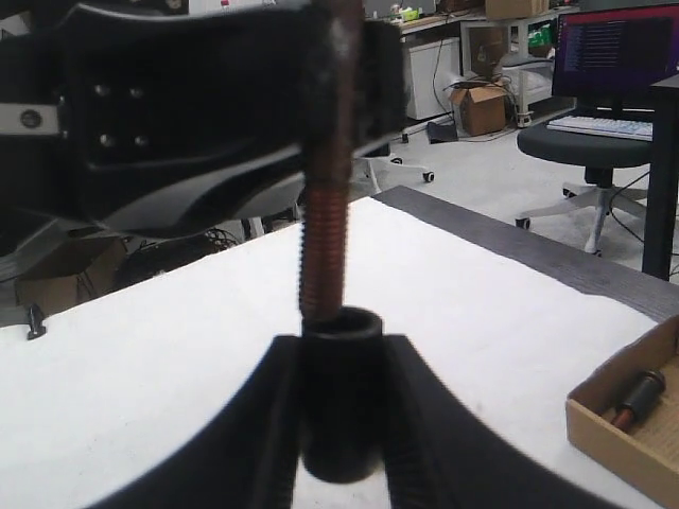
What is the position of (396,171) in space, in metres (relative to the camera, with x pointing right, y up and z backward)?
(0.347, 0.374, -3.208)

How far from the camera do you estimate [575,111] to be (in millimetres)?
2123

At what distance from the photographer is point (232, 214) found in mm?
139

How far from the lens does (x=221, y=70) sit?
112 mm

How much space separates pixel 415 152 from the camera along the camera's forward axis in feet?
11.31

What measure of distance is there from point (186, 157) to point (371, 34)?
0.05 m

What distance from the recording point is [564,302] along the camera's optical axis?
0.54 metres

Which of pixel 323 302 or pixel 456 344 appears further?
pixel 456 344

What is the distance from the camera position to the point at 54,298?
2.00 m

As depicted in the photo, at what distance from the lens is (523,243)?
0.66m

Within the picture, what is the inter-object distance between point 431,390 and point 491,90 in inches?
143.47

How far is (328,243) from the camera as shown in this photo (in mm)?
103

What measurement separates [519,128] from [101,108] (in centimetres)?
365.3

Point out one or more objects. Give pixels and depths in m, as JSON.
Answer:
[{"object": "black sleeve", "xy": [342, 424], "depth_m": 0.106}, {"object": "rusty bolt", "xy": [321, 245], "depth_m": 0.103}]

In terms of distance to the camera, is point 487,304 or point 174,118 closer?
point 174,118

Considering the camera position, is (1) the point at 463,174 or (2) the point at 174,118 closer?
(2) the point at 174,118

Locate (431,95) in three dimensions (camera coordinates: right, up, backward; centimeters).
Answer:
(65.0, 96.9, -371.2)

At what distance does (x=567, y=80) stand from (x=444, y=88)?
1670 mm
